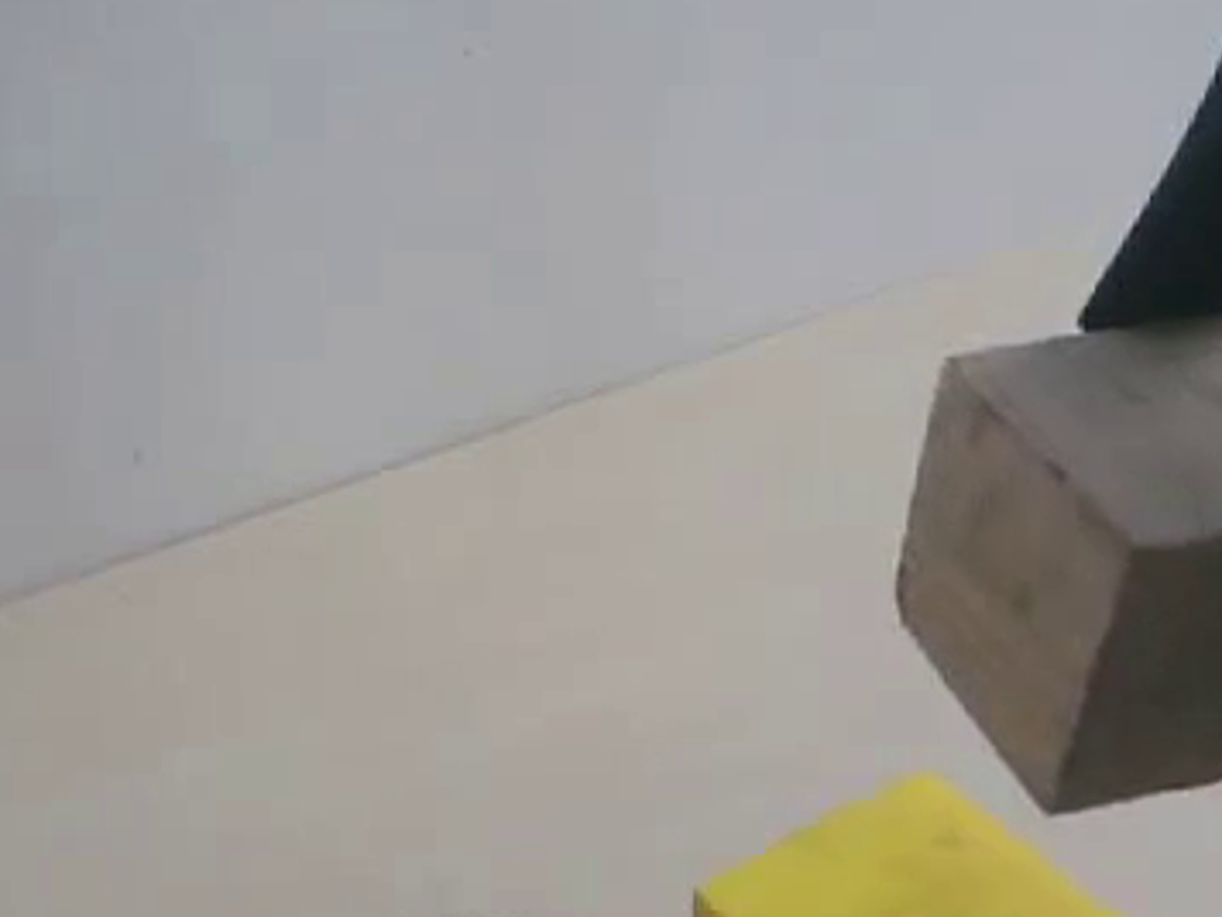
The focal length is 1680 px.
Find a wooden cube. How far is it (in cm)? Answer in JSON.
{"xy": [1103, 595], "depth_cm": 21.5}
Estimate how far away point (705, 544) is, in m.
0.65
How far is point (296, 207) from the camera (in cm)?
62.4
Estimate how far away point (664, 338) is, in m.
0.75
